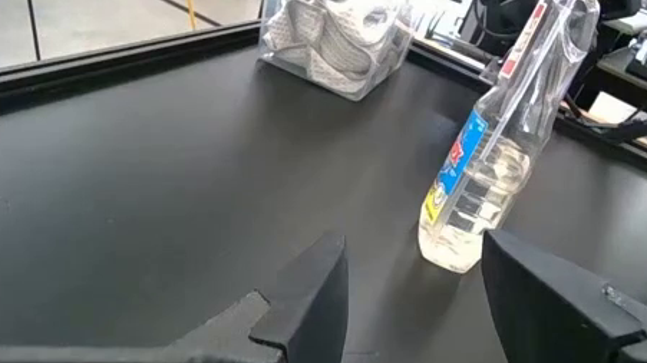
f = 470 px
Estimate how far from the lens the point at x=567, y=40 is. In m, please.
About 0.277 meters from the camera.
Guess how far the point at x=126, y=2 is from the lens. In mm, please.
Around 3157 millimeters.
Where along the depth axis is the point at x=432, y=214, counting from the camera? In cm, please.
Estimated at 36.4 centimeters.
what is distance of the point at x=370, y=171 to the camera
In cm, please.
I'd say 45.9 centimeters.
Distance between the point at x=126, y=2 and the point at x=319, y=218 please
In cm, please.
roughly 328.0 centimeters
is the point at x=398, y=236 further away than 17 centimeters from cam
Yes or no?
yes
